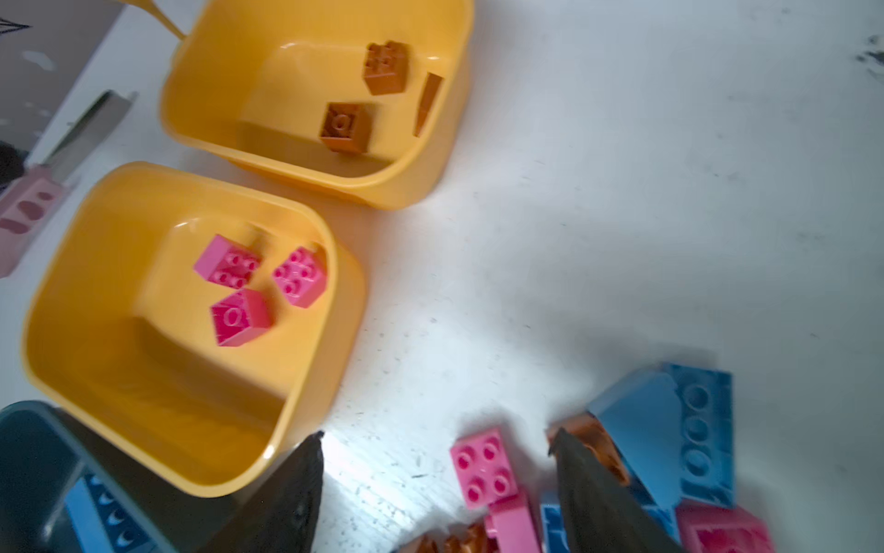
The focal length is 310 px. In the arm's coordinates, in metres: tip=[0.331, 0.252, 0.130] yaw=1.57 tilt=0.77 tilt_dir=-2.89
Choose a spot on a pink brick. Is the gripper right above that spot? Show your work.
Pink brick: at (483, 466)
Going straight down, the gripper lands at: (484, 406)
Gap right in the picture ≈ 0.000 m
Gap up in the picture ≈ -0.029 m
Picture right, in the arm's axes = (cos(yaw), sin(yaw)) = (cos(1.57), sin(1.57)) = (0.001, 1.000)
Picture up, in the arm's axes = (-sin(yaw), cos(yaw)) = (-1.000, 0.001)
Move = gap right × picture right + gap up × picture up = 0.000 × (0.001, 1.000) + (-0.029) × (-1.000, 0.001) = (0.029, 0.000) m
New position = tip + move = (0.331, 0.252) + (0.029, 0.000) = (0.360, 0.252) m
Length of the move = √(0.029² + 0.000²) = 0.029 m
Lined up (within 0.02 m)? 0.029 ≥ 0.02, so no
